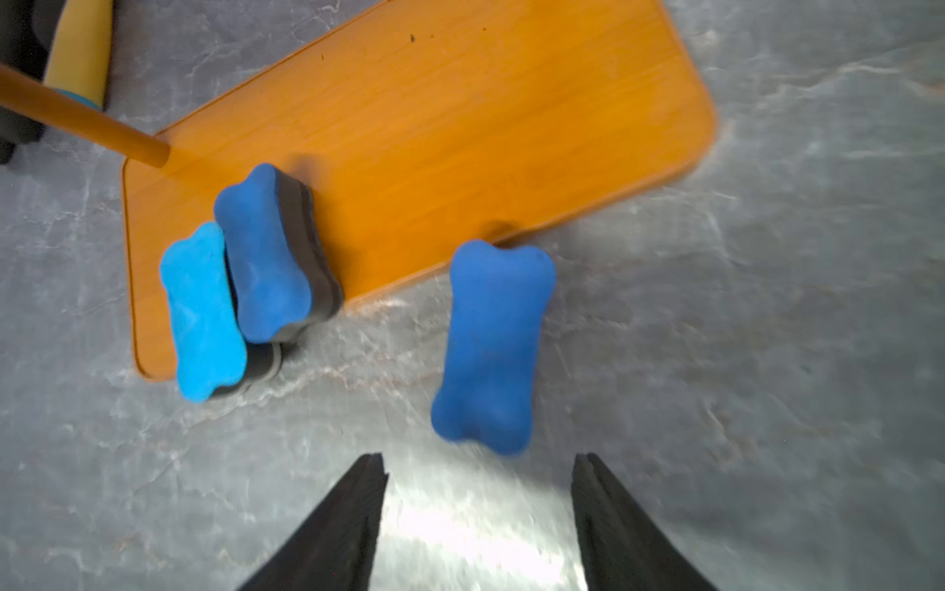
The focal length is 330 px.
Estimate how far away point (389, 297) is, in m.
0.158
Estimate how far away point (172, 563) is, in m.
0.166
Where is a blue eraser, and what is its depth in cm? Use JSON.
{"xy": [503, 281], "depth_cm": 11.6}
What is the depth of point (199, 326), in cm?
14.2
